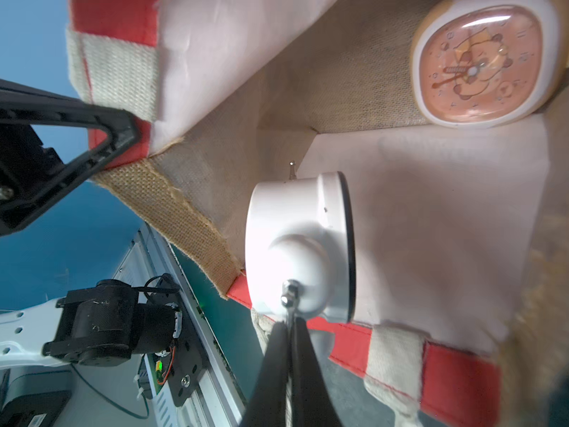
[request] Determine the distance from point column 508, row 131 to point column 389, row 92. I need it in centimetres.
[reply] 10.4 cm.
[request] What depth does the camera see point column 213, row 68 at in centimetres?
[reply] 12.0 cm.
[request] camera to point column 389, row 92 longer than camera to point column 211, row 57?
[reply] Yes.
[request] Which is closer to where the photo was taken from, point column 533, row 50 or point column 417, row 85?
[reply] Point column 533, row 50.
[request] Pick the farther one: point column 122, row 141 or point column 508, row 131.
[reply] Point column 508, row 131.
[request] Can you estimate how far point column 211, row 57 is from point column 122, row 141 in centimetres?
[reply] 6.4 cm.
